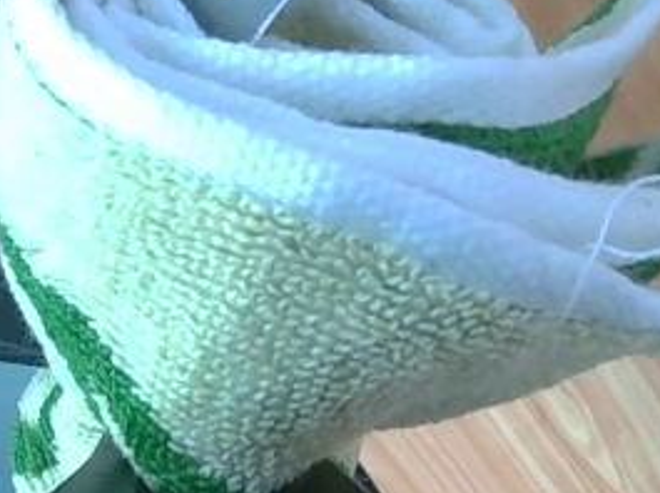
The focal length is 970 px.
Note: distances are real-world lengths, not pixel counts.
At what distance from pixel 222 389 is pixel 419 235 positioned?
0.024 metres

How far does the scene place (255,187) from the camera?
0.255 feet

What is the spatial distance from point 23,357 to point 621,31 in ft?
0.335

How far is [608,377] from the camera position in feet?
0.879

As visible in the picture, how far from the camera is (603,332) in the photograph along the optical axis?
90 millimetres

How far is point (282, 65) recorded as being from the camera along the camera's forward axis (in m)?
0.086

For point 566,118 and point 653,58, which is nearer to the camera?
point 566,118

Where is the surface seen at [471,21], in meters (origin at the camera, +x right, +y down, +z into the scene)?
(0.015, -0.025, 0.110)

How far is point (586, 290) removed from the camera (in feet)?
0.285

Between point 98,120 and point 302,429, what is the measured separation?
0.035 metres

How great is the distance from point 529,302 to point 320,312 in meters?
0.018

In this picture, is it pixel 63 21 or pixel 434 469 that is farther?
pixel 434 469

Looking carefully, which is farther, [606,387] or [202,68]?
[606,387]

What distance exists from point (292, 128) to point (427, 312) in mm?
19

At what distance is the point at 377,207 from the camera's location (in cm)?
7.9

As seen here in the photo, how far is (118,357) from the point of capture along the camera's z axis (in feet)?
0.297

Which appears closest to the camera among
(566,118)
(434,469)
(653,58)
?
(566,118)

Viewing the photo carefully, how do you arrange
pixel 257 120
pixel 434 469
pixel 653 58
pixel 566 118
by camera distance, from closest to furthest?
pixel 257 120 → pixel 566 118 → pixel 653 58 → pixel 434 469

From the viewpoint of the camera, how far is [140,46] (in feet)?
0.281

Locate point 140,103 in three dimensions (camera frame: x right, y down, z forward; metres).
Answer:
(-0.015, -0.012, 0.078)

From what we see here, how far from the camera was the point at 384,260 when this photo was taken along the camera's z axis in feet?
0.265

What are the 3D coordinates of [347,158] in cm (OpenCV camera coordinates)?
(0.1, -0.7, 7.9)

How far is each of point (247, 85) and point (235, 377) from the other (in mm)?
26
